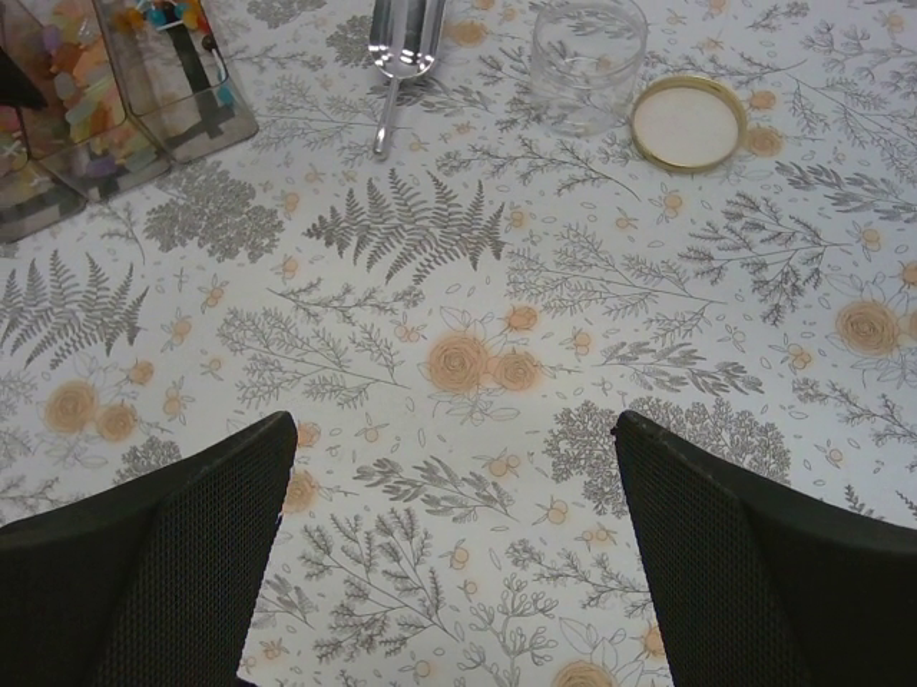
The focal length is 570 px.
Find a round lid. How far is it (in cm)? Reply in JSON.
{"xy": [689, 122], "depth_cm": 43.7}
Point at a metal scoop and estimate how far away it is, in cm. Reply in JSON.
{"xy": [406, 29], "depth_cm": 44.5}
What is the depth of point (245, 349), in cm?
41.5
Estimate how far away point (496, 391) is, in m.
0.388
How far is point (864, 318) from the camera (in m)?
0.379
